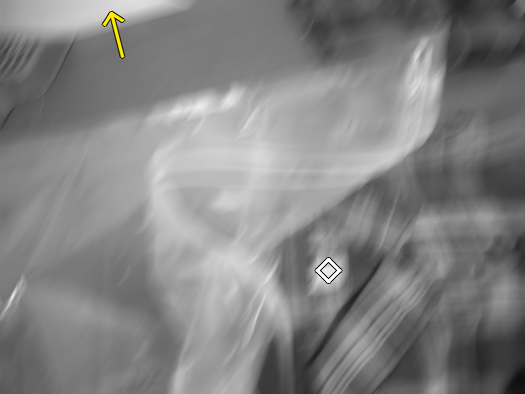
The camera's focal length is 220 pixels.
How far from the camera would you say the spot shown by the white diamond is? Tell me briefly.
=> 177 mm from the camera.
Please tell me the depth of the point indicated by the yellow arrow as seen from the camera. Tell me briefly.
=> Somewhere near 366 mm.
